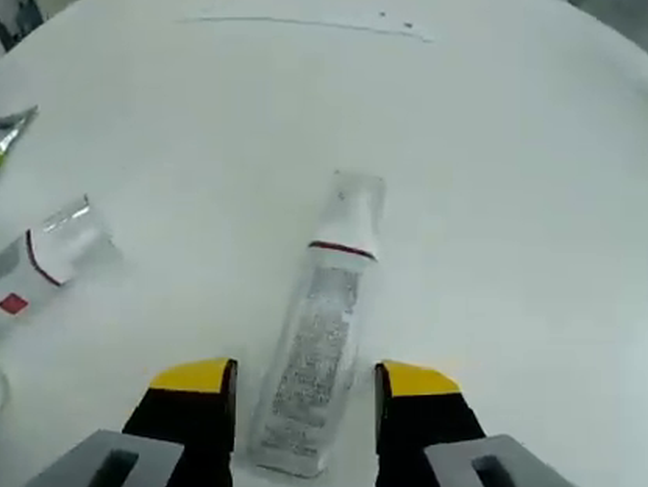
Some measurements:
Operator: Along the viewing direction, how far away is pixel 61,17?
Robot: approx. 368 millimeters
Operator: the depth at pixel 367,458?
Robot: approx. 111 millimeters
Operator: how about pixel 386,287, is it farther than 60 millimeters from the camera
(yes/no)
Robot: yes
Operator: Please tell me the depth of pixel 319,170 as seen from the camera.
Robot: approx. 178 millimeters
